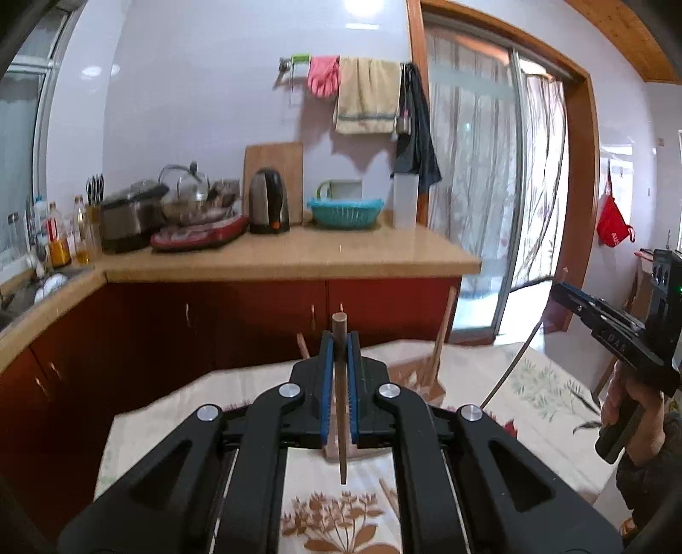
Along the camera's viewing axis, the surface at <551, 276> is 5.5 ft out.
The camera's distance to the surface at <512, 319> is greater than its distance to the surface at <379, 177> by 2.1 ft.
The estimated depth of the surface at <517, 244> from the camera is 4.5 ft.
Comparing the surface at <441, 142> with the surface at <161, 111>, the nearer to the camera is the surface at <161, 111>.
